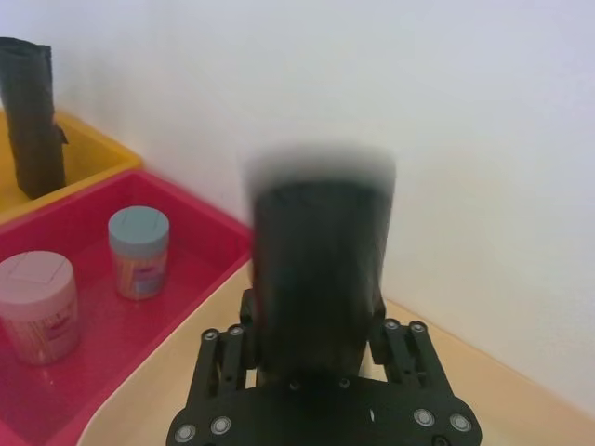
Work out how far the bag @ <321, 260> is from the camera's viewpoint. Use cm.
12.0 cm.
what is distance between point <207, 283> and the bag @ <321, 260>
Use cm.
28.7 cm.
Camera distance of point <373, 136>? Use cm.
28.2 cm.
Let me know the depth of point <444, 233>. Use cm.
28.8 cm.
